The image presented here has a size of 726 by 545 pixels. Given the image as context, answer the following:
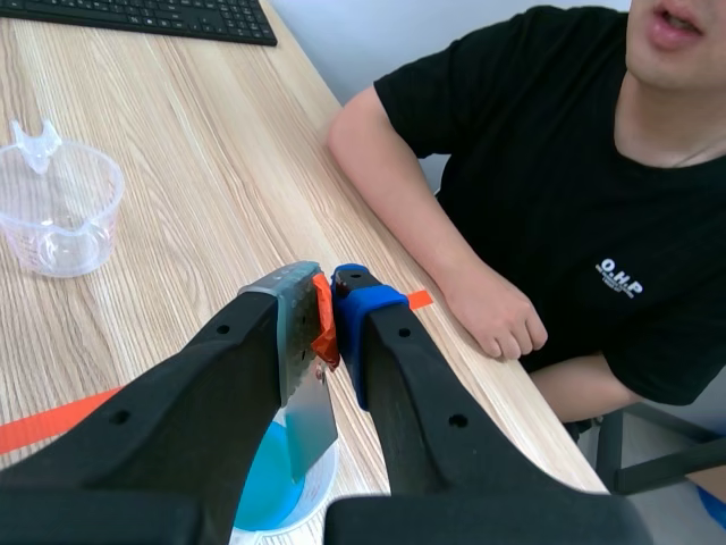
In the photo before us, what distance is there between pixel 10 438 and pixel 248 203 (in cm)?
30.2

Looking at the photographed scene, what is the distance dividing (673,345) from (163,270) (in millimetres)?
583

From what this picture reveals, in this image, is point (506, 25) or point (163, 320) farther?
point (506, 25)

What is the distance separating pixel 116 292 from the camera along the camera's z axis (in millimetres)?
393

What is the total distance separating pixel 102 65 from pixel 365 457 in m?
0.557

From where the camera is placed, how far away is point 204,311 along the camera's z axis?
41.5cm

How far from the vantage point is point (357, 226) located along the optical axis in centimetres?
55.4

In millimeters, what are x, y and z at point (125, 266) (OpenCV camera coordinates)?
(-228, -4, 410)

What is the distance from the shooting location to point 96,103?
508 mm

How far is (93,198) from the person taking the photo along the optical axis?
408 mm

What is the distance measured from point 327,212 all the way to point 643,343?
42.8 cm

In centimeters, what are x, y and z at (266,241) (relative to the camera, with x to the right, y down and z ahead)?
(-11.5, -3.2, 48.8)

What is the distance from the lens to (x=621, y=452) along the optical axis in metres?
1.332

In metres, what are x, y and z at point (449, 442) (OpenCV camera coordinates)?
(0.011, 0.024, 0.062)

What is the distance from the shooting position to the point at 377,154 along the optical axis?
55.2 centimetres

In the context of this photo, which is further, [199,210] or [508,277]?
[508,277]

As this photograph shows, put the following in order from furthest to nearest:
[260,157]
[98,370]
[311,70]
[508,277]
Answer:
1. [311,70]
2. [508,277]
3. [260,157]
4. [98,370]

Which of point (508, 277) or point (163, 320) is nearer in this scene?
point (163, 320)

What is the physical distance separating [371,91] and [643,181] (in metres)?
0.341

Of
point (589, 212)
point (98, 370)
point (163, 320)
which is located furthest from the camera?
point (589, 212)

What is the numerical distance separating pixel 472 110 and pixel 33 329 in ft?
1.671

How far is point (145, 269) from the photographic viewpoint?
416mm

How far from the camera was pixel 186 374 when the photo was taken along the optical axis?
0.072m
